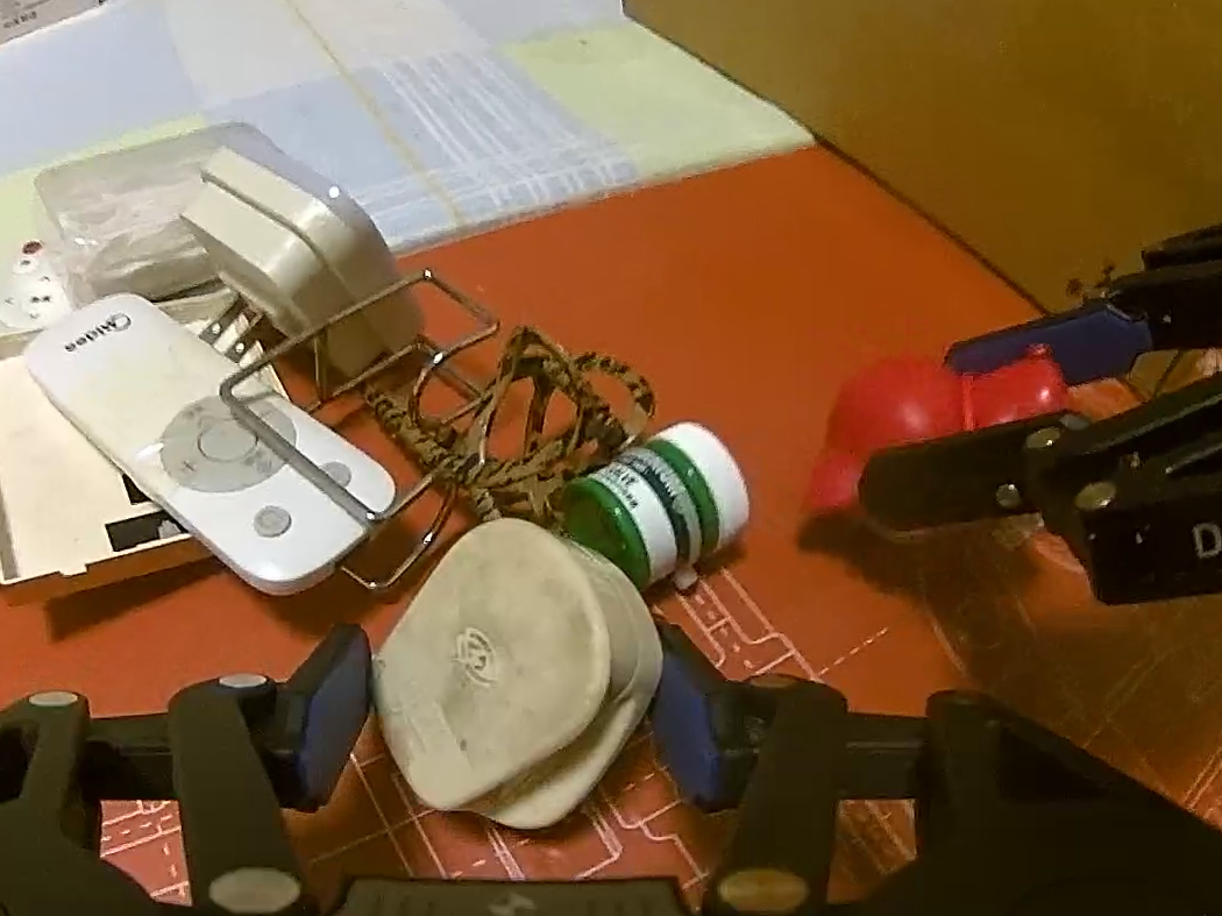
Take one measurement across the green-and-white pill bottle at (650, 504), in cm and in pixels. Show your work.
Real span ≈ 3.1 cm
Edges: (621, 452), (689, 572)
Span in the image = √((689 − 621)² + (572 − 452)²) = 138 px
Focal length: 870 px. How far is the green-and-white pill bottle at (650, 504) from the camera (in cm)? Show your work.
Depth = focal length × real span / span in the image = 870 × 3.1 / 138 = 19.5 cm
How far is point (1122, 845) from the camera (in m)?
0.056
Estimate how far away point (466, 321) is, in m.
0.268
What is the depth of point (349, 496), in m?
0.181
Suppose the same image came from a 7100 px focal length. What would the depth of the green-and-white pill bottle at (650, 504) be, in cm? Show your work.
Depth = focal length × real span / span in the image = 7100 × 3.1 / 138 = 159.5 cm
